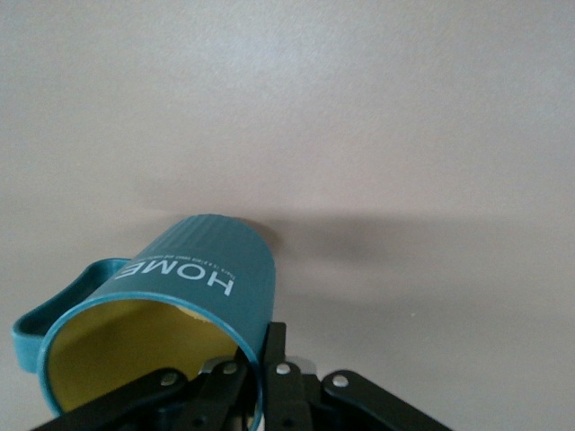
Q1. Is pixel (21, 143) more than 4.5 in from where the picture was taken?
A1. yep

Q2. Okay, pixel (376, 349) versus pixel (376, 101): which one's closer to the camera?
A2. pixel (376, 101)

Q3. Pixel (111, 324) vs pixel (411, 330): is the first one farther from the camera?
A3. nope

